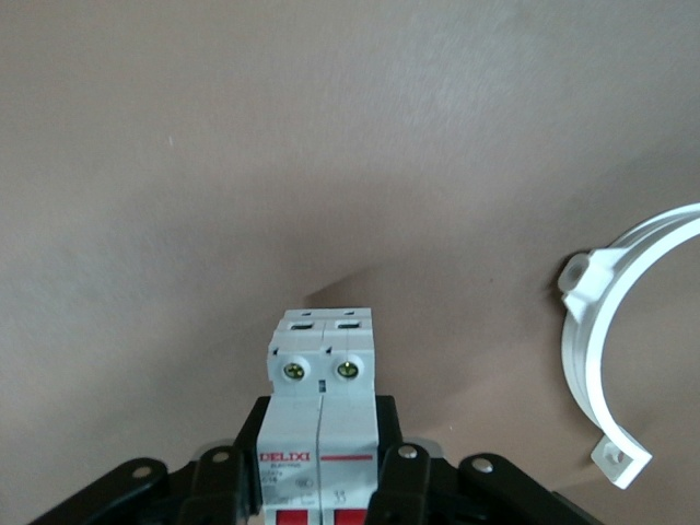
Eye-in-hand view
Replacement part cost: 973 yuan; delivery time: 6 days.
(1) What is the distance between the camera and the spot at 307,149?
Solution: Looks like 17.6 cm.
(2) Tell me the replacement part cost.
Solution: The replacement part costs 973 yuan.
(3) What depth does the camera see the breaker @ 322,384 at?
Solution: About 13.5 cm from the camera.
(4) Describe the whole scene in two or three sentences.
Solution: A black gripper at the bottom of the view holds a white DELIXI electrical module with two screw terminals and red markings. To the right, a white curved bracket with tabs at its ends is partly cut off by the edge of the photo. Both are seen against a plain, greyish-brown surface with soft shadows.
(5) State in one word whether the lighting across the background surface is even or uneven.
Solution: Uneven
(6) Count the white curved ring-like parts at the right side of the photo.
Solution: Just one
